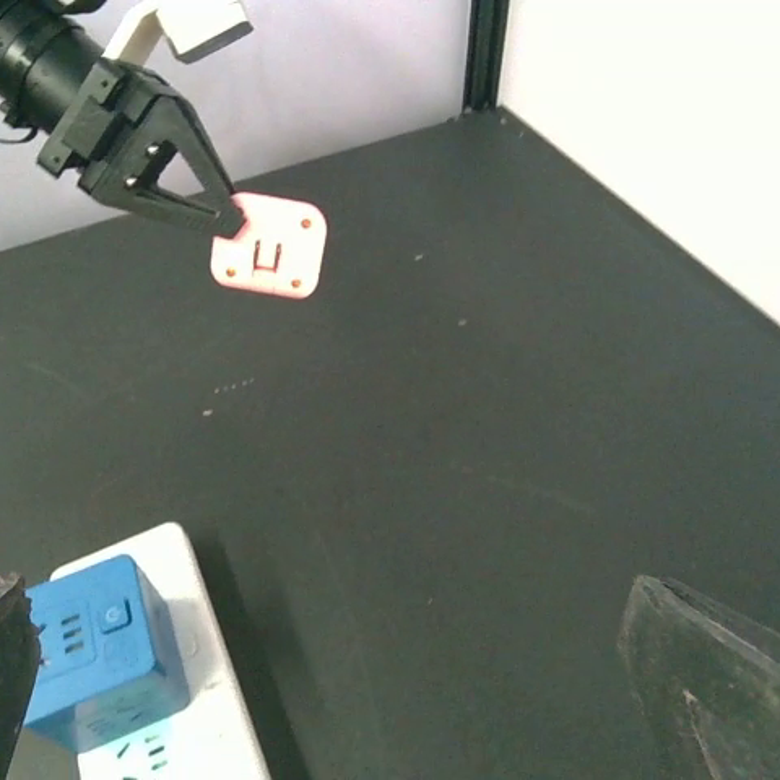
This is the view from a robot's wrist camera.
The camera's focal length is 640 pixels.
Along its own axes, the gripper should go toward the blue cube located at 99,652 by four inches to the left and six inches down.
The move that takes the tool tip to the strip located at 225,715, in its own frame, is two inches to the left, eight inches down and five inches forward.
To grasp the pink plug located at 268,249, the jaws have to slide left.
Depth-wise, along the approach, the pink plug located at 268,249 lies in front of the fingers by twelve inches.
